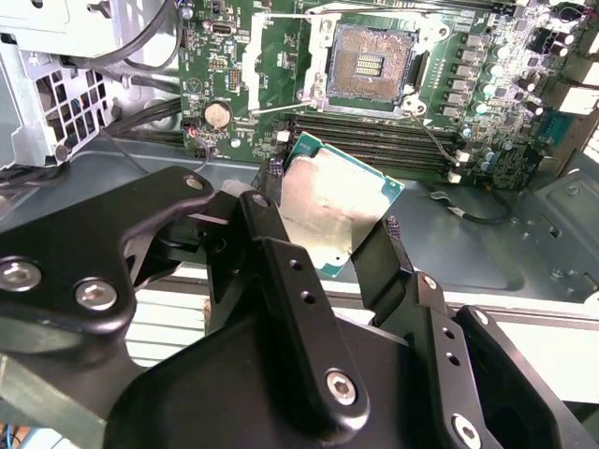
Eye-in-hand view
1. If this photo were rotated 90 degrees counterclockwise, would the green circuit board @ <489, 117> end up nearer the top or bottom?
top
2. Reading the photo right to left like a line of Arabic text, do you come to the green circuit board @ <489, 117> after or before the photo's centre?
before
